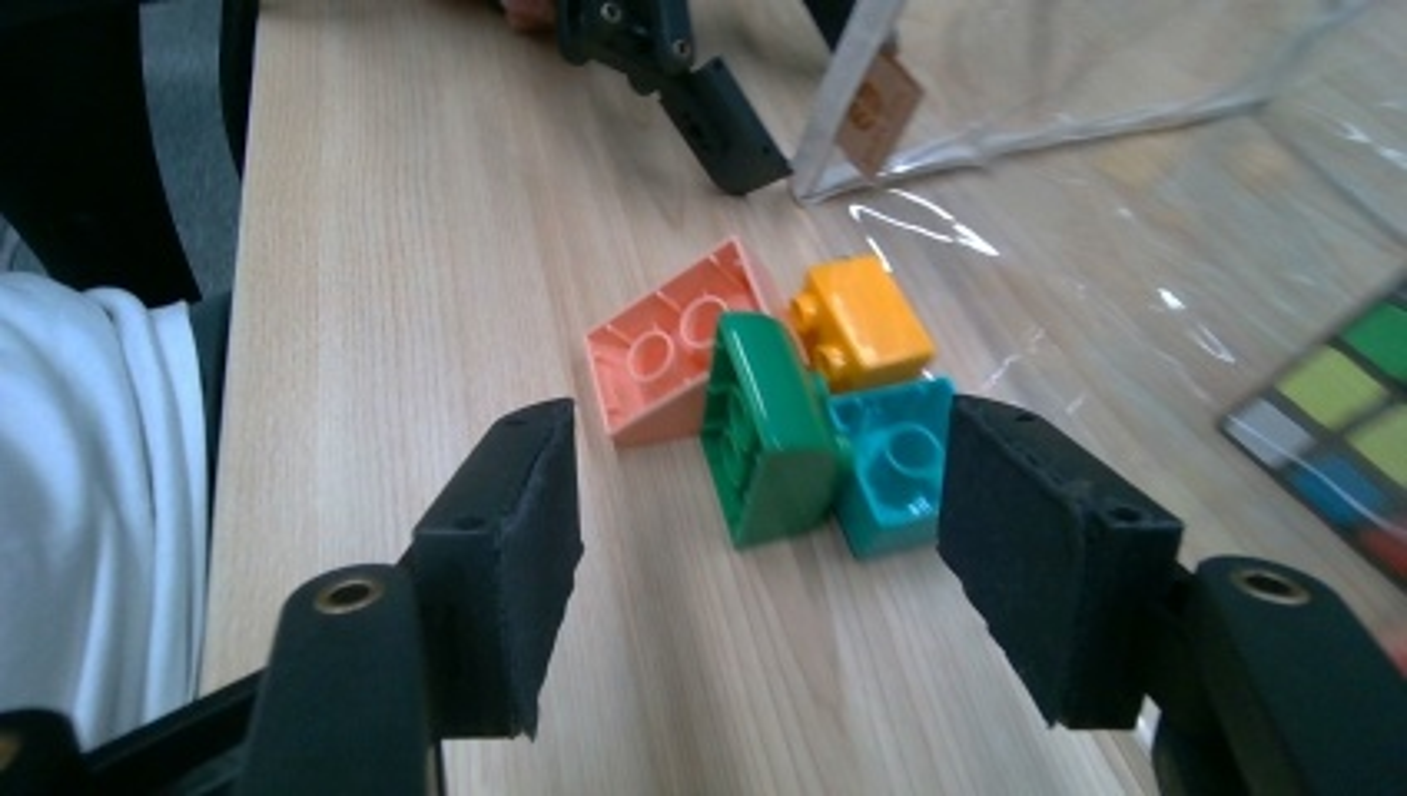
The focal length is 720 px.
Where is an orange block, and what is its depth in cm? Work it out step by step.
Pixel: (867, 343)
Edge pixels: (816, 265), (890, 383)
Size in pixels = sqrt((890 - 816)**2 + (383 - 265)**2) = 139 px
Real size ~ 3.3 cm
Depth = focal length * real size / size in pixels = 720 * 3.3 / 139 = 17.1 cm
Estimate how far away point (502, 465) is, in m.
0.083
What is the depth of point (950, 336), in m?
0.204
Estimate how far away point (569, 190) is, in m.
0.225
